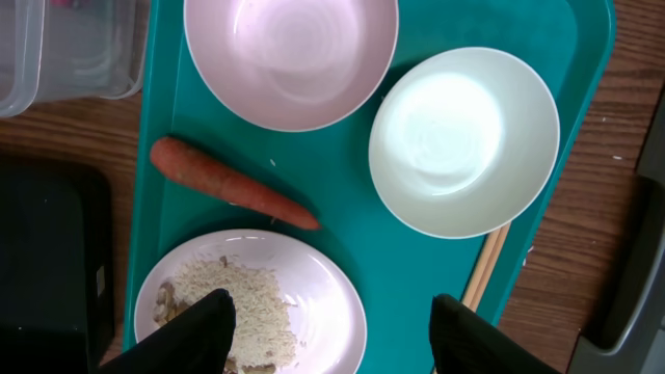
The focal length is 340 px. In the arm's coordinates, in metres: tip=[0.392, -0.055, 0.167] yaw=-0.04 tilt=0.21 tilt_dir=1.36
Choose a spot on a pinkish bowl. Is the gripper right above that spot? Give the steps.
Pinkish bowl: at (292, 56)
Going straight down, the gripper lands at: (324, 177)
Offset right in the picture ≈ -0.022 m
Offset up in the picture ≈ 0.086 m
Picture right, in the arm's axes = (cos(yaw), sin(yaw)) = (cos(-0.04), sin(-0.04)) = (0.999, -0.040)
Picture up, in the arm's axes = (-sin(yaw), cos(yaw)) = (0.040, 0.999)
Move = offset right * picture right + offset up * picture up = -0.022 * (0.999, -0.040) + 0.086 * (0.040, 0.999) = (-0.019, 0.087) m
Goal = tip + move = (0.392, -0.055) + (-0.019, 0.087) = (0.373, 0.032) m
Distance to move = sqrt((-0.019)^2 + 0.087^2) = 0.089 m
Lined up (within 0.02 m)? 0.089 >= 0.02, so no
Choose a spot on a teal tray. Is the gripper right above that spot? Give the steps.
Teal tray: at (405, 266)
Going straight down, the gripper lands at: (324, 177)
Offset right in the picture ≈ 0.068 m
Offset up in the picture ≈ -0.076 m
Picture right, in the arm's axes = (cos(yaw), sin(yaw)) = (cos(-0.04), sin(-0.04)) = (0.999, -0.040)
Picture up, in the arm's axes = (-sin(yaw), cos(yaw)) = (0.040, 0.999)
Move = offset right * picture right + offset up * picture up = 0.068 * (0.999, -0.040) + (-0.076) * (0.040, 0.999) = (0.065, -0.079) m
Goal = tip + move = (0.392, -0.055) + (0.065, -0.079) = (0.457, -0.134) m
Distance to move = sqrt(0.065^2 + (-0.079)^2) = 0.102 m
Lined up (within 0.02 m)? 0.102 >= 0.02, so no
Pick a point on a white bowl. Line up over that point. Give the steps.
White bowl: at (464, 139)
Going straight down, the gripper lands at: (324, 177)
Offset right in the picture ≈ 0.104 m
Offset up in the picture ≈ 0.030 m
Picture right, in the arm's axes = (cos(yaw), sin(yaw)) = (cos(-0.04), sin(-0.04)) = (0.999, -0.040)
Picture up, in the arm's axes = (-sin(yaw), cos(yaw)) = (0.040, 0.999)
Move = offset right * picture right + offset up * picture up = 0.104 * (0.999, -0.040) + 0.030 * (0.040, 0.999) = (0.105, 0.026) m
Goal = tip + move = (0.392, -0.055) + (0.105, 0.026) = (0.497, -0.029) m
Distance to move = sqrt(0.105^2 + 0.026^2) = 0.108 m
Lined up already (within 0.02 m)? 0.108 >= 0.02, so no
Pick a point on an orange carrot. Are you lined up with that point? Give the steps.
Orange carrot: at (185, 165)
Going straight down, the gripper lands at: (324, 177)
Offset right in the picture ≈ -0.094 m
Offset up in the picture ≈ 0.013 m
Picture right, in the arm's axes = (cos(yaw), sin(yaw)) = (cos(-0.04), sin(-0.04)) = (0.999, -0.040)
Picture up, in the arm's axes = (-sin(yaw), cos(yaw)) = (0.040, 0.999)
Move = offset right * picture right + offset up * picture up = -0.094 * (0.999, -0.040) + 0.013 * (0.040, 0.999) = (-0.093, 0.017) m
Goal = tip + move = (0.392, -0.055) + (-0.093, 0.017) = (0.299, -0.038) m
Distance to move = sqrt((-0.093)^2 + 0.017^2) = 0.095 m
Lined up (within 0.02 m)? 0.095 >= 0.02, so no
